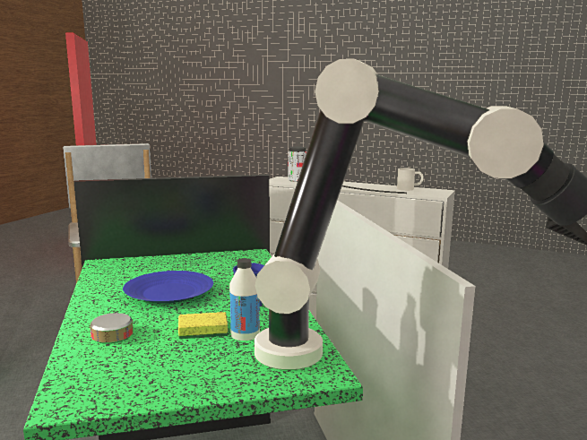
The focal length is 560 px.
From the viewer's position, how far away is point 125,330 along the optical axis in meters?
1.143

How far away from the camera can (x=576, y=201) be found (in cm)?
85.8

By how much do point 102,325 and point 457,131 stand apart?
0.781 metres

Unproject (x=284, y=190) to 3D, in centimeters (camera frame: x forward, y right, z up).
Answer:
(231.6, -3.7, 12.1)

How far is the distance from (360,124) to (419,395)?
1.936 ft

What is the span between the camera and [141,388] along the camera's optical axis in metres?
0.967

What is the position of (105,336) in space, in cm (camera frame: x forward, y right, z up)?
(112.6, -38.1, -23.6)

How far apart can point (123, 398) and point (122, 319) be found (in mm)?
260

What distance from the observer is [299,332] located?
1.049 m

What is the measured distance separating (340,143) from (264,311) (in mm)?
518

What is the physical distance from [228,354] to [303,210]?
336mm

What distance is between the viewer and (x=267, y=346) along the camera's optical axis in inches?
41.42

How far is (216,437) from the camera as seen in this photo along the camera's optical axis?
1.874m

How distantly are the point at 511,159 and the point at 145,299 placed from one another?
89.4 cm

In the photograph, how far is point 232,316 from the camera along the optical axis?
1.154 metres

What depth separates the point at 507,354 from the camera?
2484 mm

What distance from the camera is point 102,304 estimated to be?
1.340 m

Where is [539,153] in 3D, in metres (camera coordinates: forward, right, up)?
(0.811, 0.355, 0.095)
